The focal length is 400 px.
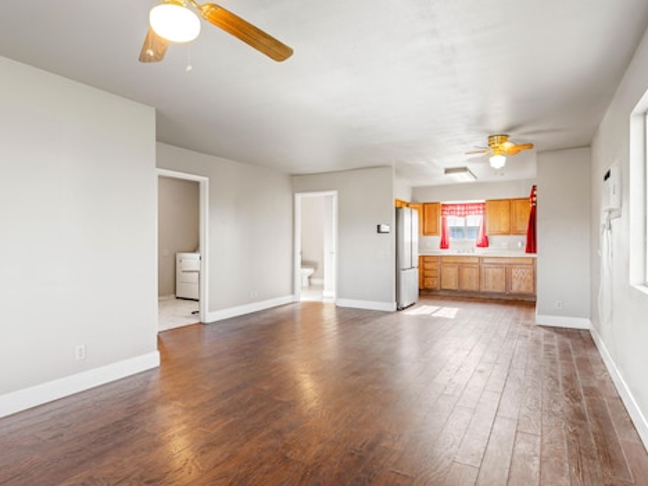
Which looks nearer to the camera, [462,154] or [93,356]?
[93,356]

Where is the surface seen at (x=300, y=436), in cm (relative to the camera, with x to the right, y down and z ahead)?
(-15, 123, 253)

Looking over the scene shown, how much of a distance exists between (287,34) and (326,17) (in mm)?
304

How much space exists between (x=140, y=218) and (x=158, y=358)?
141cm

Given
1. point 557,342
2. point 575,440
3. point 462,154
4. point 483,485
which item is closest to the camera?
point 483,485

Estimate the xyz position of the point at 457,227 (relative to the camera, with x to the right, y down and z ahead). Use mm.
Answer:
(3159, -383, 9495)

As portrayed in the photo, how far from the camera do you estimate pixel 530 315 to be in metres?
6.48

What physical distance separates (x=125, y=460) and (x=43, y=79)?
9.20ft

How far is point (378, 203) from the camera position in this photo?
6997mm

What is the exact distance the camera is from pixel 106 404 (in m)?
2.98

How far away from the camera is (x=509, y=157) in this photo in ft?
20.0

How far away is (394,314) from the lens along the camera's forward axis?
21.6ft

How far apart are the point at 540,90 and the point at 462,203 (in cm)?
589

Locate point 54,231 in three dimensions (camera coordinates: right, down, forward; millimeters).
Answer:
(-2124, -94, 3056)

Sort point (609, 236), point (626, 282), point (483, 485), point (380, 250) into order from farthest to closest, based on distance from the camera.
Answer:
point (380, 250)
point (609, 236)
point (626, 282)
point (483, 485)

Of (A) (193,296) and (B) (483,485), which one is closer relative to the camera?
(B) (483,485)

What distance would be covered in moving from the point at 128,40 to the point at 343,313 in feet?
16.6

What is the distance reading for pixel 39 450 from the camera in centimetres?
235

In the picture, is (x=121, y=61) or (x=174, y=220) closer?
(x=121, y=61)

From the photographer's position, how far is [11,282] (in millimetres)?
2813

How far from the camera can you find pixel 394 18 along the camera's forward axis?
89.9 inches

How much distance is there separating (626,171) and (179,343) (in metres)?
4.69

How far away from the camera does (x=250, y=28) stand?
6.32 feet
